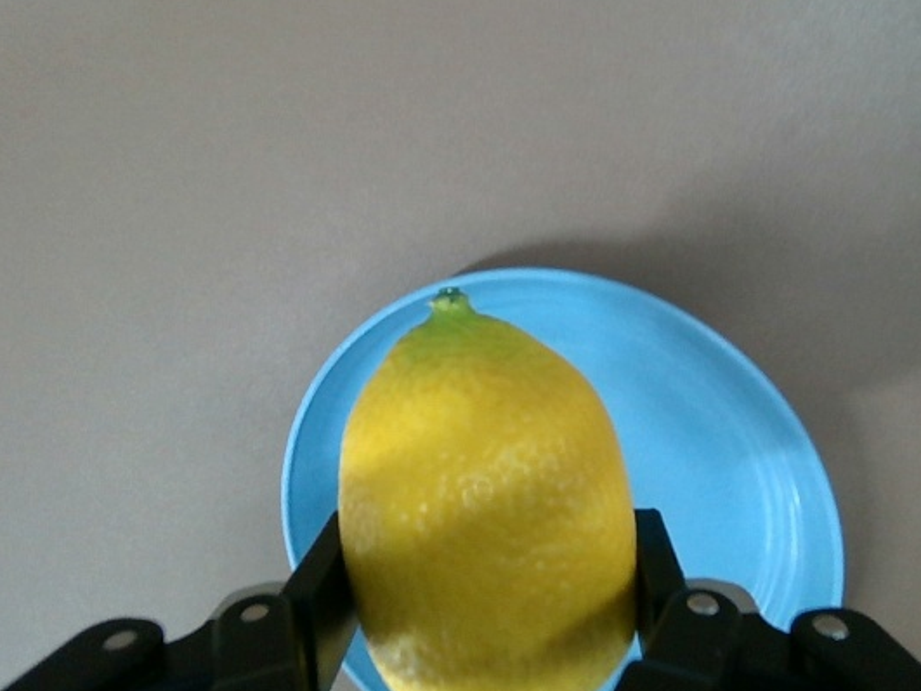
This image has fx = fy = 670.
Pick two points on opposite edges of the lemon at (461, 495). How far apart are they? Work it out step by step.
True span ~ 5.6 cm
Edges: (339, 495), (630, 495)
Span in pixels = 630 - 339 = 291 px
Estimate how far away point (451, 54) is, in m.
0.227
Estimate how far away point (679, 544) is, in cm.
23.4
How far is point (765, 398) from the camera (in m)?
0.210
